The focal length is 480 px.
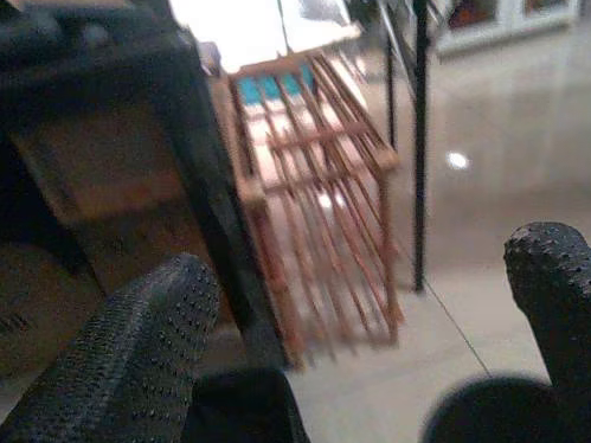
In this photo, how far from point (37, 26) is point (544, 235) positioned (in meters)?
0.640

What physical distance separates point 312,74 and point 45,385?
42.68 inches

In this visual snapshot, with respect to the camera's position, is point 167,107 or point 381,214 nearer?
point 167,107

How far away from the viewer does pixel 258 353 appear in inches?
36.31

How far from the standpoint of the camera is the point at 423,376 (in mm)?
911

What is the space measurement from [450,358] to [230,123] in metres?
0.619

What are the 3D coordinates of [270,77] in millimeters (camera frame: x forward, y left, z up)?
(1069, 52, 314)

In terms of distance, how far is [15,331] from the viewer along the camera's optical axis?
962 mm

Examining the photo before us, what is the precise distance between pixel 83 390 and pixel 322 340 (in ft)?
3.202

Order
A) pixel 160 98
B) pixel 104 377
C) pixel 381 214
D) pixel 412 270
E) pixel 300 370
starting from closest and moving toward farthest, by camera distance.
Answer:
pixel 104 377 < pixel 160 98 < pixel 381 214 < pixel 300 370 < pixel 412 270

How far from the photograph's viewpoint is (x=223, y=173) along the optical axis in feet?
2.332

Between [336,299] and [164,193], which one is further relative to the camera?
[336,299]

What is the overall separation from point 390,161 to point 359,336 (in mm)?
424

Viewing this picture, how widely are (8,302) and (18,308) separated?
2.1 centimetres

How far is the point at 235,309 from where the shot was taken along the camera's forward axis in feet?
2.788

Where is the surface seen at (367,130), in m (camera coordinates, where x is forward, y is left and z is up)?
(0.823, -0.124, 0.154)

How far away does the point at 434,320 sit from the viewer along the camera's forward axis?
3.301ft

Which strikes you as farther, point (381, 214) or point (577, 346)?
point (381, 214)

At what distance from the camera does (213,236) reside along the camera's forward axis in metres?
0.758

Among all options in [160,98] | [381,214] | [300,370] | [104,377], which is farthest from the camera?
[300,370]

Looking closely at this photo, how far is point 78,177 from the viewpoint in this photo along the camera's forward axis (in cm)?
75.7

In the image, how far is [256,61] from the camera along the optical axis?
1.065 metres

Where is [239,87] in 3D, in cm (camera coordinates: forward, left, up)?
(112.2, 12.5, 30.7)
